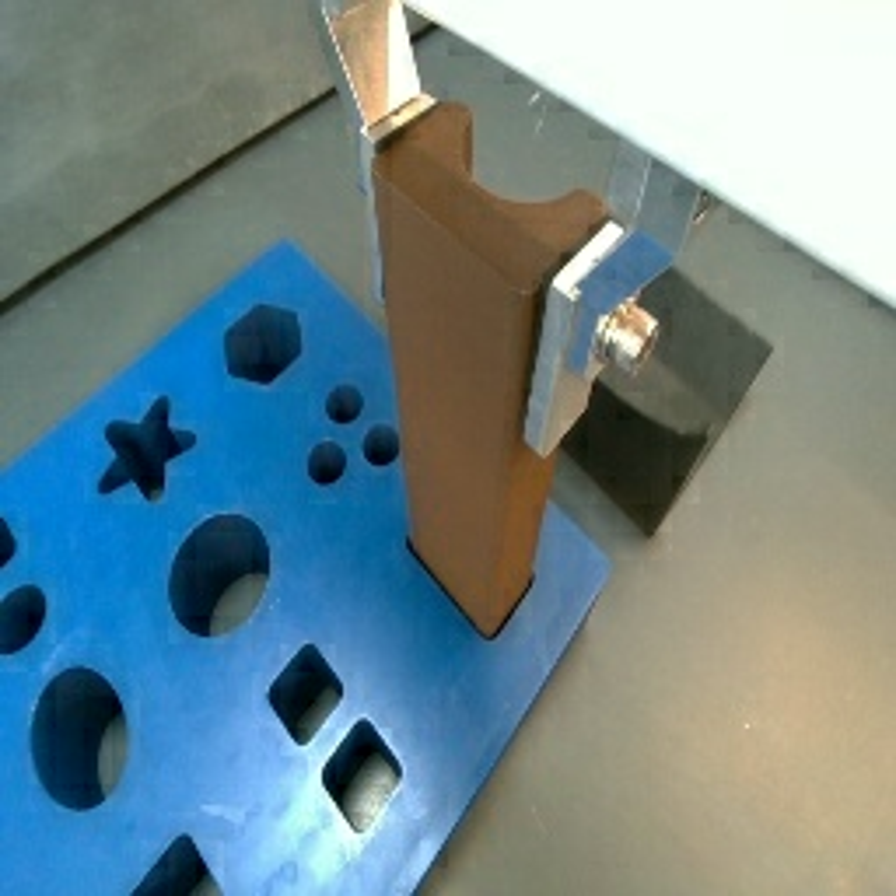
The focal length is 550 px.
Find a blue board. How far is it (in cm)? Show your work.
Pixel: (334, 736)
Edges: (30, 453), (436, 854)
Span in the image = sqrt((436 - 30)^2 + (854 - 453)^2) = 571 px
Physical span ≈ 22.9 cm
Depth = focal length * physical span / span in the image = 550 * 22.9 / 571 = 22.1 cm
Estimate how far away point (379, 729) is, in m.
0.21
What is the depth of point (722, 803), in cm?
24.4
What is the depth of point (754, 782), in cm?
24.8
